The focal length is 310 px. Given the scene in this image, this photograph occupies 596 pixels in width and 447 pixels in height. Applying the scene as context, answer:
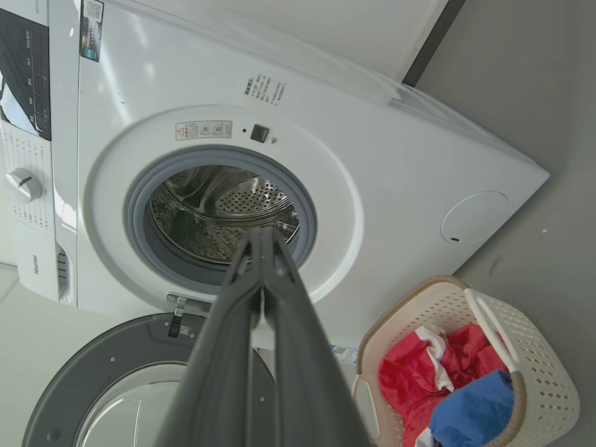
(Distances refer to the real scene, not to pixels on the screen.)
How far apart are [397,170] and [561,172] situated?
0.285m

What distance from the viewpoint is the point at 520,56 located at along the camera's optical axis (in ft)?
2.174

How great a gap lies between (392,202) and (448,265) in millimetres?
206

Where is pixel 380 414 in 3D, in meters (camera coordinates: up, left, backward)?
(-0.345, -0.148, -0.575)

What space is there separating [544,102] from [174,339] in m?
0.823

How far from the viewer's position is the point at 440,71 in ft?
2.923

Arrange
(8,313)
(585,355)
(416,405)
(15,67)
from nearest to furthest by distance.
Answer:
(15,67)
(585,355)
(416,405)
(8,313)

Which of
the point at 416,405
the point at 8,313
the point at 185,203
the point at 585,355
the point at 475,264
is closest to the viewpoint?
the point at 585,355

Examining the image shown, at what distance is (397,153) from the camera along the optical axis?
45.9 centimetres

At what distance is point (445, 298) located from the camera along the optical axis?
0.552m

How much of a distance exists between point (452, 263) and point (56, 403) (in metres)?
0.754

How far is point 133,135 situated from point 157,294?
362 mm

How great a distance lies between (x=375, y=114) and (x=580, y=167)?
1.158ft

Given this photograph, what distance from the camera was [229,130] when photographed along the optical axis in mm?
427

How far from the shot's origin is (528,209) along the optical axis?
57.2cm

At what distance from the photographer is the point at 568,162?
1.746 ft

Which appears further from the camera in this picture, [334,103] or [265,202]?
[265,202]

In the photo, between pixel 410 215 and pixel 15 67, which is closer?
pixel 15 67

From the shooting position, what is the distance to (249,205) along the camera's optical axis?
929 mm

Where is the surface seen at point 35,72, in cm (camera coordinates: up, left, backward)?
(19.2, 33.1, -33.9)

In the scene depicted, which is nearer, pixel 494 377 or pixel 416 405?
pixel 494 377

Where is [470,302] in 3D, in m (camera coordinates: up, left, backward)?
(-0.102, -0.220, -0.426)

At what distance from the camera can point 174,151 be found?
43.7 centimetres
